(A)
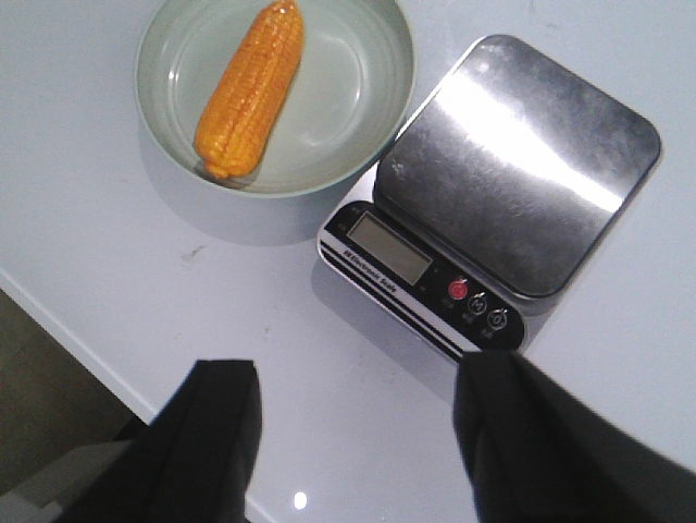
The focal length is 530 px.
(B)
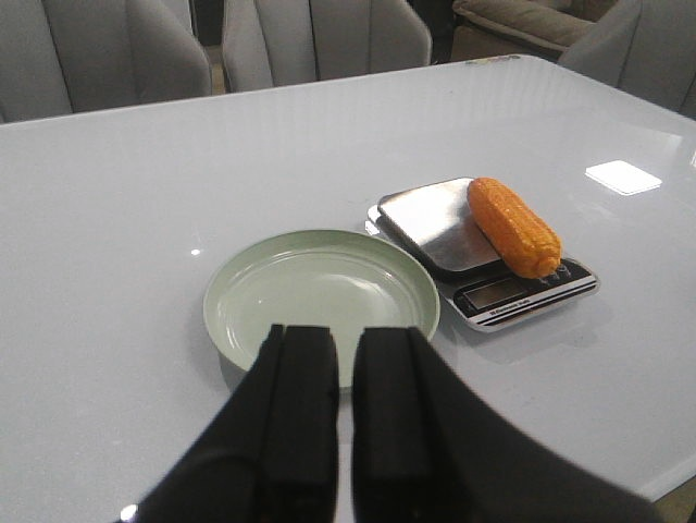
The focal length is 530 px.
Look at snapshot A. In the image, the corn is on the left.
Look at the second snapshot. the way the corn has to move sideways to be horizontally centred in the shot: left.
